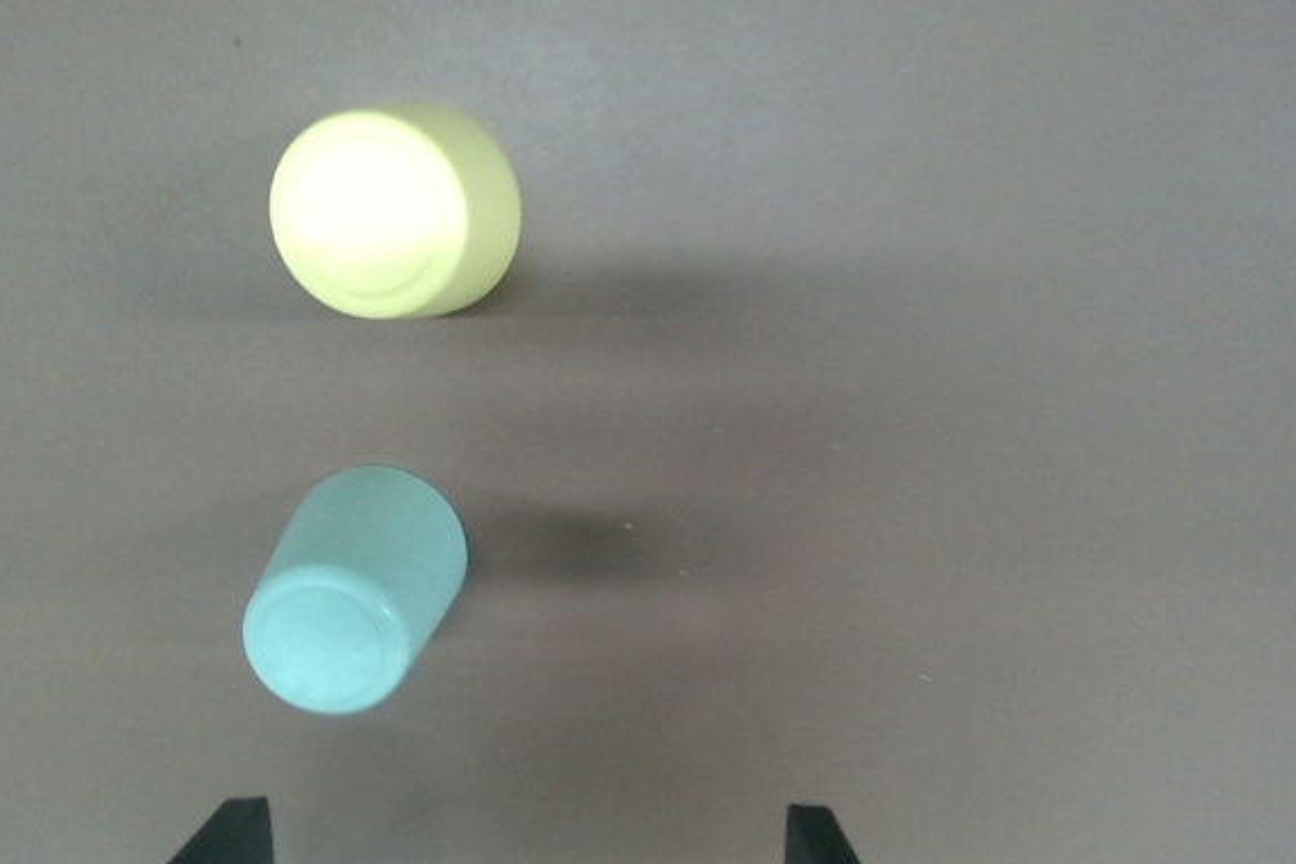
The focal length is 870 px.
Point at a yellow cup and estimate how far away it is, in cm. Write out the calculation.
Position in the image: (392, 201)
Opposite edges: (389, 109), (402, 316)
Span in pixels = √((402 − 389)² + (316 − 109)²) = 207 px
True span ≈ 5.6 cm
Depth = focal length × true span ÷ span in pixels = 870 × 5.6 ÷ 207 = 23.5 cm
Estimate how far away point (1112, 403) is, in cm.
35.0
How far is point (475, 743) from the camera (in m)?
0.40
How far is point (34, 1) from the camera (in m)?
0.30
